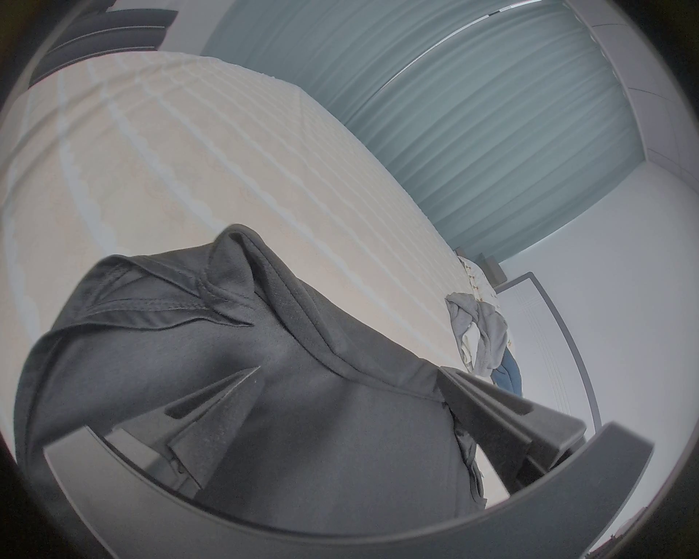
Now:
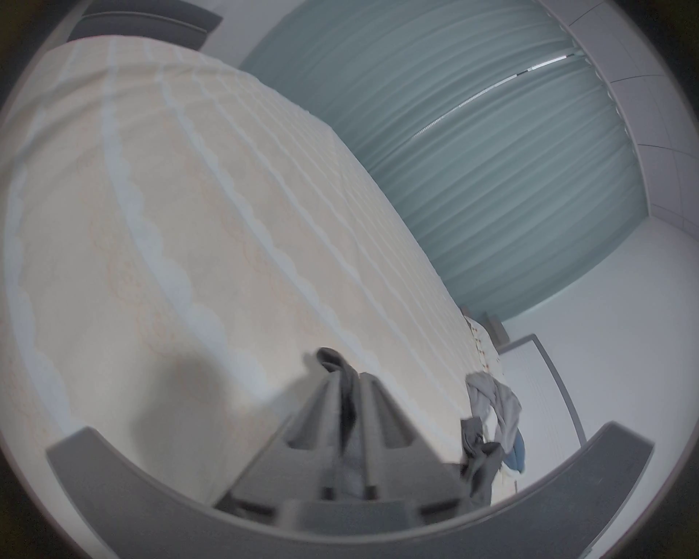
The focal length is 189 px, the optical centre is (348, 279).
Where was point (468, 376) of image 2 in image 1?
[449, 295]
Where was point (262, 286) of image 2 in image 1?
[217, 176]
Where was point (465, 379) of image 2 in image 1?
[444, 297]
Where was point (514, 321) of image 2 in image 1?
[511, 261]
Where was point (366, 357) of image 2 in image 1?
[299, 226]
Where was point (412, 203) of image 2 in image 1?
[394, 150]
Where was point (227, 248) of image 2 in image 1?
[196, 159]
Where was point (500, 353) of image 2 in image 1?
[497, 291]
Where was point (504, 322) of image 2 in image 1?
[500, 263]
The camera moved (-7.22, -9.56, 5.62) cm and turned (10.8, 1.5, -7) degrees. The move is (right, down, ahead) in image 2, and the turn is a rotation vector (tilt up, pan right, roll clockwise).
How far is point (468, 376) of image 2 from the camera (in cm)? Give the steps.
In image 1: (449, 295)
Lens distortion: too large to triangulate
Estimated depth ≈ 44.8 cm
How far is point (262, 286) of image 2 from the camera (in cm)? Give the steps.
In image 1: (217, 176)
Lens distortion: too large to triangulate
Estimated depth ≈ 11.4 cm
